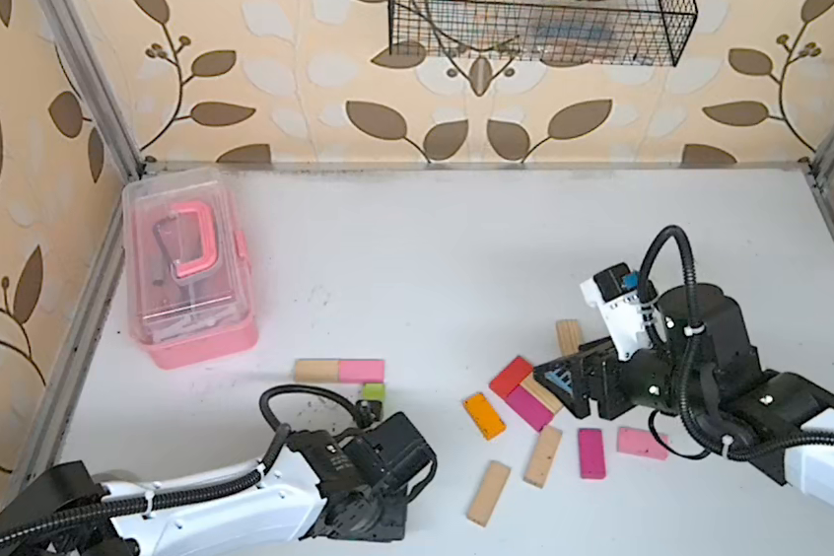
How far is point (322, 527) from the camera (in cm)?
61.3
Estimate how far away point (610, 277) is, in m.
0.723
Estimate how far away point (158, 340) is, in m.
0.939
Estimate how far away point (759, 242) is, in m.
1.135
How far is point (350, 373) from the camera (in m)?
0.979
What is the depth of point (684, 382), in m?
0.630
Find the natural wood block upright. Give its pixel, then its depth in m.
(546, 444), 0.917 m
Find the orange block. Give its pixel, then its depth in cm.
(490, 425), 93.2 cm
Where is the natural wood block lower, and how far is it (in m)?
(494, 477), 0.890 m
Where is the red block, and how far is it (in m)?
(504, 382), 0.968 m
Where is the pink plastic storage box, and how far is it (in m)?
(188, 258), 0.960 m
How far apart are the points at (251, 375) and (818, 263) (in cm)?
85.6
